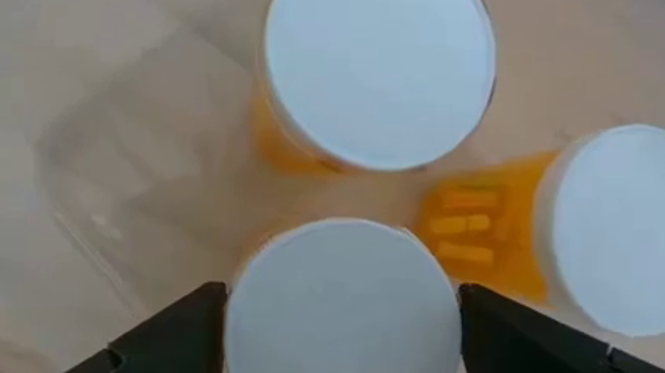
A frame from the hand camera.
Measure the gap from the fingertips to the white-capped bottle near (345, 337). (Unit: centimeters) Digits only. 1.3
